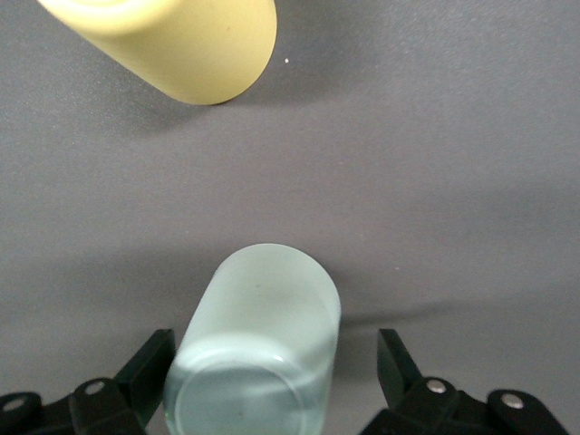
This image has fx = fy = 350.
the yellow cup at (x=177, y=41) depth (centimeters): 10.9
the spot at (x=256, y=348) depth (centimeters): 11.1
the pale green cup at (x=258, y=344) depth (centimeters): 11.2
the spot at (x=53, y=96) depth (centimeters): 18.3
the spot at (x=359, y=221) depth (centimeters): 18.6
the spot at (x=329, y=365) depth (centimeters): 13.5
